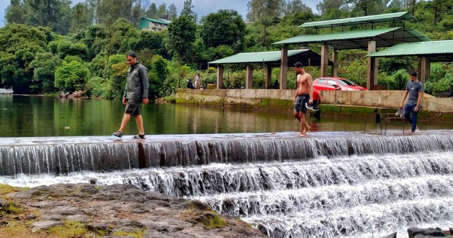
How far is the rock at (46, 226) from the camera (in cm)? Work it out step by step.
Opposite edges: (32, 227), (61, 221)
Real size ≈ 30.4 cm
Size in the image = √((61 − 32)² + (227 − 221)²) = 30 px
Focal length ≈ 490 px
Distance = focal length × real size ÷ size in the image = 490 × 30.4 ÷ 30 = 496.5 cm
